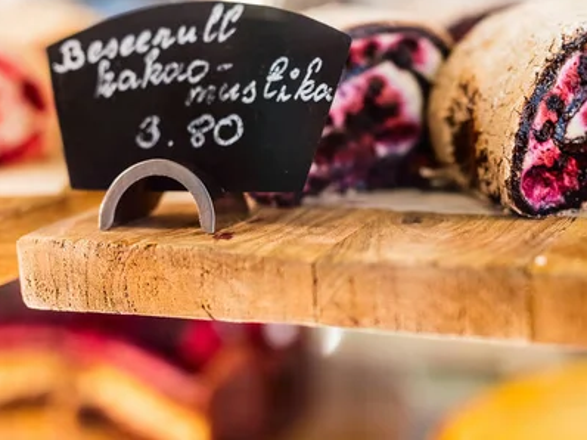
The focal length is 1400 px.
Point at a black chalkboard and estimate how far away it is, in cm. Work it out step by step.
Position in the image: (198, 93)
Edges: (56, 99), (334, 87)
Size in pixels = sqrt((334 - 56)^2 + (99 - 87)^2) = 278 px
Physical size ≈ 9.1 cm
Depth = focal length * physical size / size in pixels = 1400 * 9.1 / 278 = 45.8 cm
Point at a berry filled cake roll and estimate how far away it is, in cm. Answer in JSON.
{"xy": [571, 105], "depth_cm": 45.3}
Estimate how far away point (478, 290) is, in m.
0.396
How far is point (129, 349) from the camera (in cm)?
56.2
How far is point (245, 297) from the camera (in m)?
0.416
